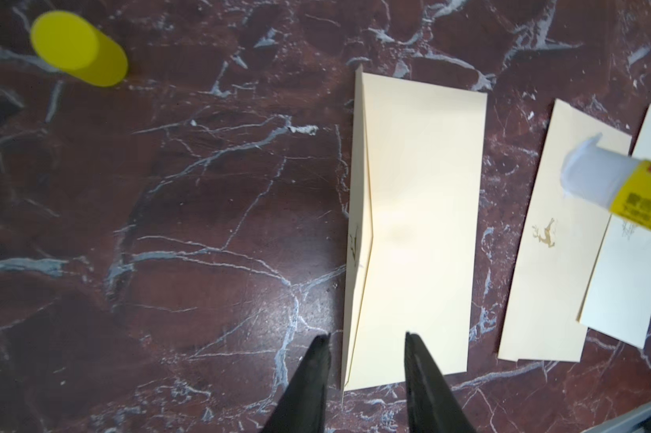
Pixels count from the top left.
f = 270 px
**Question:** If the gripper closed right now aiming at the yellow cap seen at (79, 49), on which side of the yellow cap seen at (79, 49), from the camera's view, would the gripper close, right or left?
**Answer:** Right

**Question:** Reading the camera's view from left to right, is the gripper reached after the yellow cap seen at (79, 49)?
**Answer:** Yes

